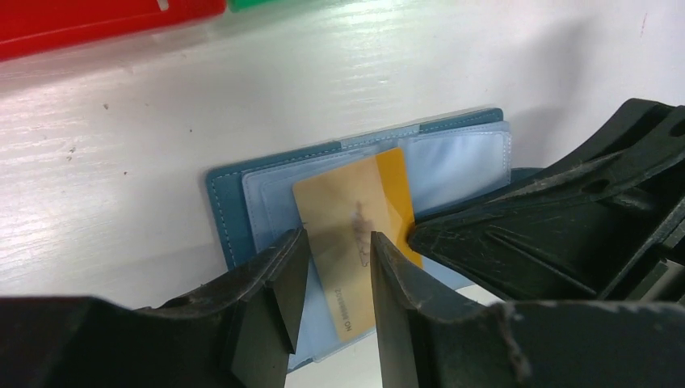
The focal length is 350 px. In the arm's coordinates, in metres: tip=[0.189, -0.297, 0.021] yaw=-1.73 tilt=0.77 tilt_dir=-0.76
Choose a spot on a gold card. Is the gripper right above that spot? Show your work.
Gold card: pixel (353, 200)
Where the gripper would land: (326, 229)
Gap right in the image ≈ 0.013 m
Gap up in the image ≈ 0.012 m
Image right, in the arm's axes = (cos(yaw), sin(yaw)) = (cos(-1.73), sin(-1.73)) = (-0.159, -0.987)
Image up, in the arm's axes = (-sin(yaw), cos(yaw)) = (0.987, -0.159)
Move = gap right × image right + gap up × image up = 0.013 × (-0.159, -0.987) + 0.012 × (0.987, -0.159) = (0.010, -0.015) m
Target = tip + move = (0.189, -0.297) + (0.010, -0.015) = (0.199, -0.312) m
Length of the move = √(0.010² + (-0.015)²) = 0.018 m
Lined up (within 0.02 m)? 0.018 < 0.02, so yes
